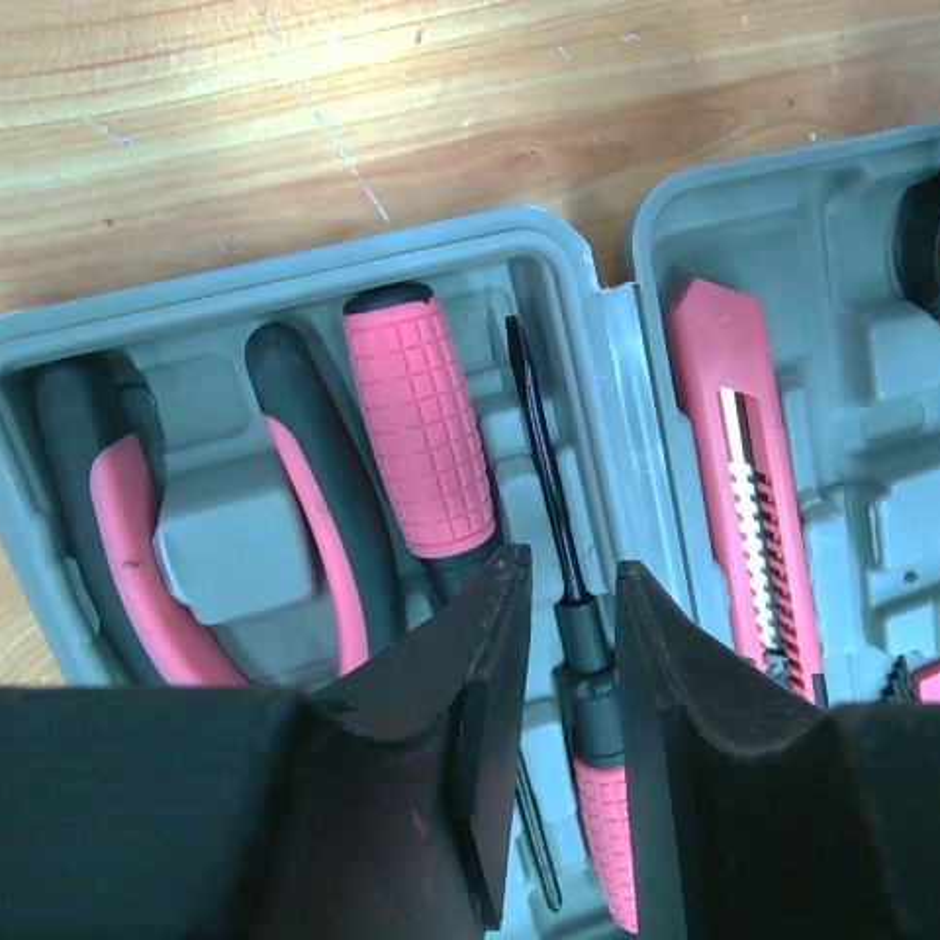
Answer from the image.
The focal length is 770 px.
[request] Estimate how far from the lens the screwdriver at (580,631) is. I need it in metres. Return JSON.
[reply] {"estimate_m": 0.178}
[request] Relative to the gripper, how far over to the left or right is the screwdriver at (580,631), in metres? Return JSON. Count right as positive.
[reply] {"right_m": 0.002}
